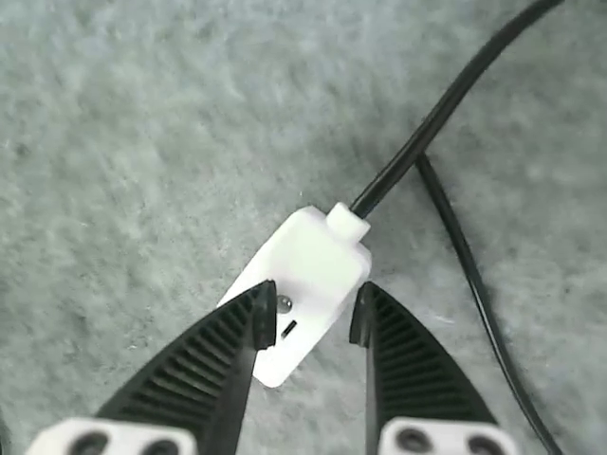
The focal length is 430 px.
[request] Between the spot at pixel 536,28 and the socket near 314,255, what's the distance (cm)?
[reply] 9.1
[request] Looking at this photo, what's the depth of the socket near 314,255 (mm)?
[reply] 131
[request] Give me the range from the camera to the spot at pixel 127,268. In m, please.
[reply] 0.176
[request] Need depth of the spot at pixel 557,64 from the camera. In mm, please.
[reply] 122
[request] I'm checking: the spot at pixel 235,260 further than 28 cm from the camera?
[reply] no
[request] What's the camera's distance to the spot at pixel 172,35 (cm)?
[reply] 15.9
